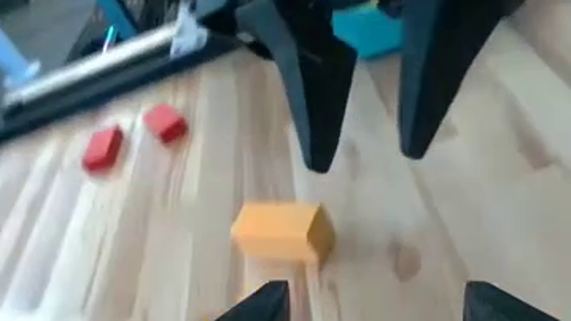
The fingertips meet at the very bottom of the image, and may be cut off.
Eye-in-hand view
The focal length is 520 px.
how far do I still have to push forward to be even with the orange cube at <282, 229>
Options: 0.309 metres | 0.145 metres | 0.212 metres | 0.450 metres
0.212 metres
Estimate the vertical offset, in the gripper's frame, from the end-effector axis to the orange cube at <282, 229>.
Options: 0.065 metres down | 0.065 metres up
0.065 metres down
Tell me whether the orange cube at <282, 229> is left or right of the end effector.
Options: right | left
left
